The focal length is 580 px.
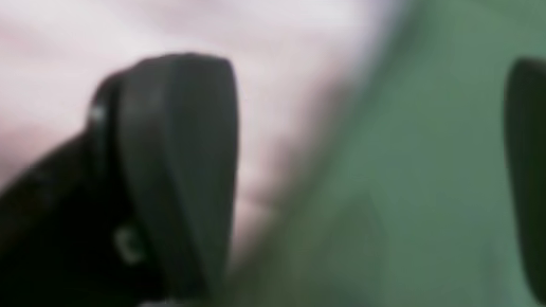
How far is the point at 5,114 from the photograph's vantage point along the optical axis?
183 millimetres

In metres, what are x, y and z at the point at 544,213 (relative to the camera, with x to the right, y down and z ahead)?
(0.042, 0.009, 0.085)

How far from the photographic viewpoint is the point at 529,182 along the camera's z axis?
3.55 inches

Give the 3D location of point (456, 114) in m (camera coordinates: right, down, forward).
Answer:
(0.052, -0.011, 0.157)

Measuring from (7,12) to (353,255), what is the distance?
0.12 m

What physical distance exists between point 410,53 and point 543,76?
7.8cm

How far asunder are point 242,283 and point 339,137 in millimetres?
49

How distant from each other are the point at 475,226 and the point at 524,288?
0.02m

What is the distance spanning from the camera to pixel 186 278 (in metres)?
0.09

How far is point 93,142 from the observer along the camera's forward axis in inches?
3.21

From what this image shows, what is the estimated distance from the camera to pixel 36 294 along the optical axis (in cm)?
7.5

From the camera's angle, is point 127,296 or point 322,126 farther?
point 322,126

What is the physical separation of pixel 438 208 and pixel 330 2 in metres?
0.07

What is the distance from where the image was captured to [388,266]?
159 mm

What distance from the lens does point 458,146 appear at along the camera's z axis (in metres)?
0.16

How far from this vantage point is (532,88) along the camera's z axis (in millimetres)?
88

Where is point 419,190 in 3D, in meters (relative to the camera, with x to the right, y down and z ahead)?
(0.041, 0.010, 0.159)

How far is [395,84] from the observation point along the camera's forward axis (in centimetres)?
16.1

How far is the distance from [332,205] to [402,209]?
0.065 feet
